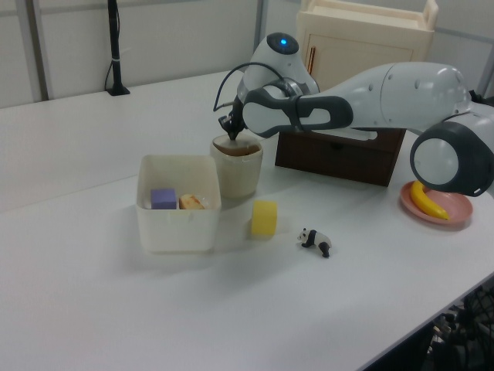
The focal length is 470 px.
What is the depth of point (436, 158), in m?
0.656
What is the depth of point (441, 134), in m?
0.659
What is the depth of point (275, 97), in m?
0.909
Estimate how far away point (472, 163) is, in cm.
63.9
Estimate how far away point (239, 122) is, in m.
1.163
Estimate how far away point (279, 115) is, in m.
0.892
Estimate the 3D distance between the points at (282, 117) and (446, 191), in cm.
33.5
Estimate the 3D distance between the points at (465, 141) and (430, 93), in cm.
10.5
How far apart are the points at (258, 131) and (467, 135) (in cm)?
40.9
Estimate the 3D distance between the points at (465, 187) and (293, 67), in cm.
43.8
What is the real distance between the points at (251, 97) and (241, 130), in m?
0.294
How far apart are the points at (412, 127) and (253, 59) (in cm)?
37.9
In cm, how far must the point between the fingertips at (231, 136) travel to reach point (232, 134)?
2.2
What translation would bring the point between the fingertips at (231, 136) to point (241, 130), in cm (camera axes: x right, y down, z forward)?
2.5, -1.2, -3.8
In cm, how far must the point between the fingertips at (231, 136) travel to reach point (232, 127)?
5.5
